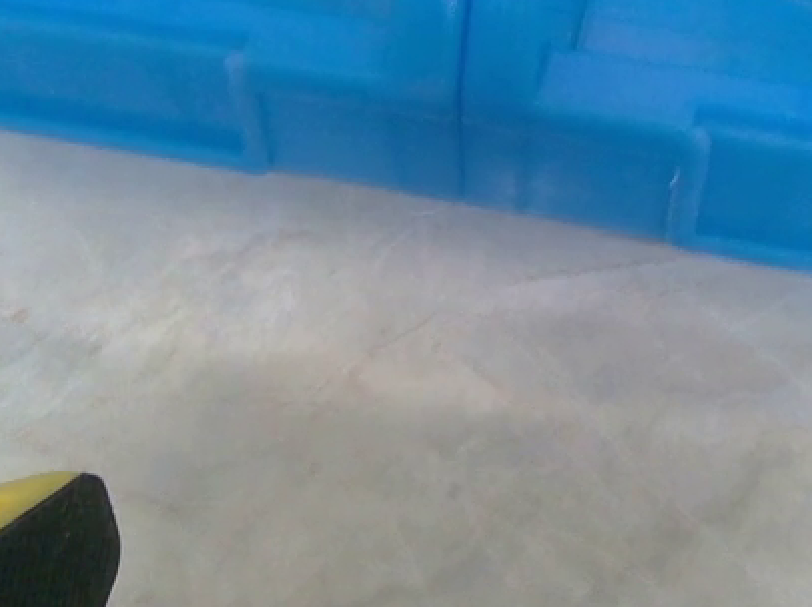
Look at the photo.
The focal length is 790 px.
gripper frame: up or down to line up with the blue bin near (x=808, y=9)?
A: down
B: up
B
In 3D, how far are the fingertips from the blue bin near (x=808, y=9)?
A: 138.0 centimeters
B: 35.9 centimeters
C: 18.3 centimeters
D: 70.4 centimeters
C
